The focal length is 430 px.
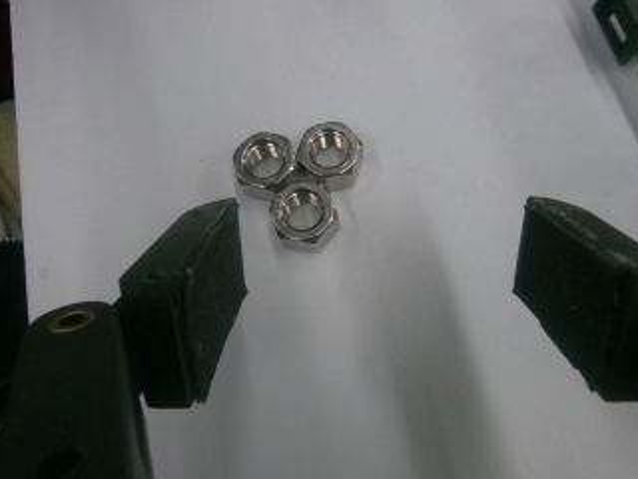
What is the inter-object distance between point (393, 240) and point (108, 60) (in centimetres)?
13.8

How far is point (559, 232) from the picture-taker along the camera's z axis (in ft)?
0.269

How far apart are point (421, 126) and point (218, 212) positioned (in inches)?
3.76

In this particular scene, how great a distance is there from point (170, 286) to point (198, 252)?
0.035 feet

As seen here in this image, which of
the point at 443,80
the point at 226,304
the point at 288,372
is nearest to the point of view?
the point at 226,304

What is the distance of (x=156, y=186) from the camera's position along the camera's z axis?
16.3 centimetres

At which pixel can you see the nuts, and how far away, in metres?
(306, 236), 0.140 metres

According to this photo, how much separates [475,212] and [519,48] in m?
0.073

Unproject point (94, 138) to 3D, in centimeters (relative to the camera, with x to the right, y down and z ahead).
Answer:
(-8.6, -3.9, 17.2)

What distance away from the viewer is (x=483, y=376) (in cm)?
13.1

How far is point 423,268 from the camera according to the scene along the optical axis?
0.143 meters

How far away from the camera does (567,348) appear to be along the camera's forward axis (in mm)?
81

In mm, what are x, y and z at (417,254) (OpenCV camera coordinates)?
(33, 5, 145)

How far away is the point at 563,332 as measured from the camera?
0.269 feet

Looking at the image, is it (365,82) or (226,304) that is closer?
(226,304)

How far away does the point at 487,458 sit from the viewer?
124mm

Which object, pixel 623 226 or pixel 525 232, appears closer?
pixel 525 232

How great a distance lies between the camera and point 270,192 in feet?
0.482
